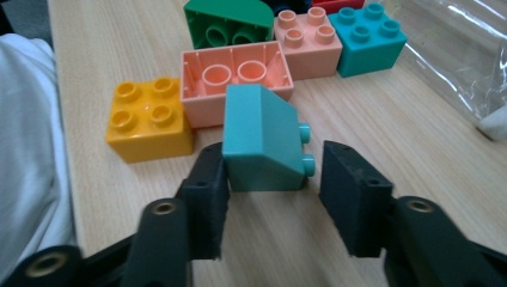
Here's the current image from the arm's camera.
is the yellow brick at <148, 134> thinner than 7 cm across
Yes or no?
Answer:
Yes
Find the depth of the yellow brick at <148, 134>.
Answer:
10.6 cm
